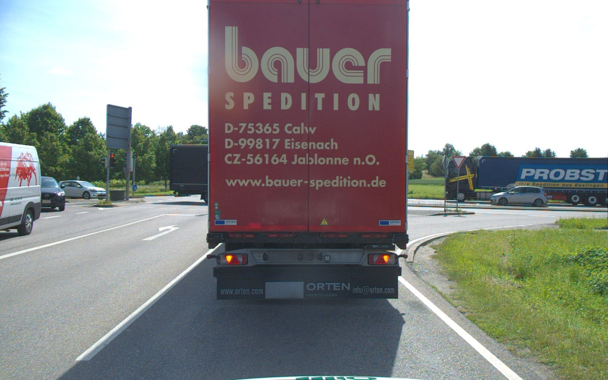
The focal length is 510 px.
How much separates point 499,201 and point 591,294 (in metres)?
35.5

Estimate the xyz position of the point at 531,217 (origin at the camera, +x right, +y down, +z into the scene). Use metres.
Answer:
(12.05, 1.56, 27.69)

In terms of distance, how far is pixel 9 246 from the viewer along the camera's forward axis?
12010mm

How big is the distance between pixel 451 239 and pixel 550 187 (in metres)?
33.7

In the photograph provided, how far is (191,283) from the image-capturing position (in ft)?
25.9

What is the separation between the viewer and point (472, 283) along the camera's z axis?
8.35 metres

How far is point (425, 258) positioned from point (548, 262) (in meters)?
3.18

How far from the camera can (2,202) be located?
12708mm

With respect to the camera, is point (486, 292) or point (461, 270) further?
point (461, 270)

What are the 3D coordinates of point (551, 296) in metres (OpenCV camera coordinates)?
(3.78, 1.63, 7.98)

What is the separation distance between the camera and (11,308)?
243 inches

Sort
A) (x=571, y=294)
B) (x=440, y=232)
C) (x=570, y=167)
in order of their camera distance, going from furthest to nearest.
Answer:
(x=570, y=167), (x=440, y=232), (x=571, y=294)

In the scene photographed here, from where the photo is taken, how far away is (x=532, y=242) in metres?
14.8

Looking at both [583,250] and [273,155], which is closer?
[273,155]

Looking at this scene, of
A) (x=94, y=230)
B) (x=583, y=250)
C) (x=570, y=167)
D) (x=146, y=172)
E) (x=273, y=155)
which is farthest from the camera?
(x=146, y=172)

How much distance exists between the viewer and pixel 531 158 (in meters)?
44.9

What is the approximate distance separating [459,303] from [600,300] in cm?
238

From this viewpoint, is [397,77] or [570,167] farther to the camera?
[570,167]

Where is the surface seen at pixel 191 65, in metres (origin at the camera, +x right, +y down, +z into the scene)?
(-1.46, -1.44, 6.33)

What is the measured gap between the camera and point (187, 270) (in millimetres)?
9047

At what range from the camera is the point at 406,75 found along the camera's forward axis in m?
6.47

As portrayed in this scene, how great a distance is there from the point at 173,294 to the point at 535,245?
412 inches

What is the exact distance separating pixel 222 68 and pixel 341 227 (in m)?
2.42
